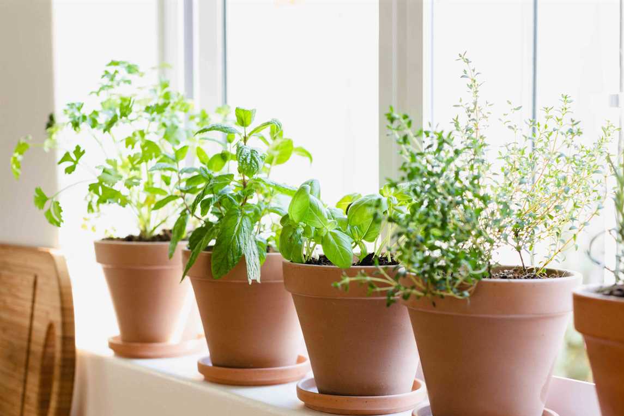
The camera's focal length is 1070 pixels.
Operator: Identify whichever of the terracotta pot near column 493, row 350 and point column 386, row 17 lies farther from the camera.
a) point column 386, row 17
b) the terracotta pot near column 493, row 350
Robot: a
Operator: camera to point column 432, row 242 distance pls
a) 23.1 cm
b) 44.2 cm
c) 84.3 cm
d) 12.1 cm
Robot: c
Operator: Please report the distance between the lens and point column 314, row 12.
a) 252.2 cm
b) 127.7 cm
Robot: b
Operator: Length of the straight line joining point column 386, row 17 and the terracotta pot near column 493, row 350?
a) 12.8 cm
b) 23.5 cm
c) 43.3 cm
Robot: c
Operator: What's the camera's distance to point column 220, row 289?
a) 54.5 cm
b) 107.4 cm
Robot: b
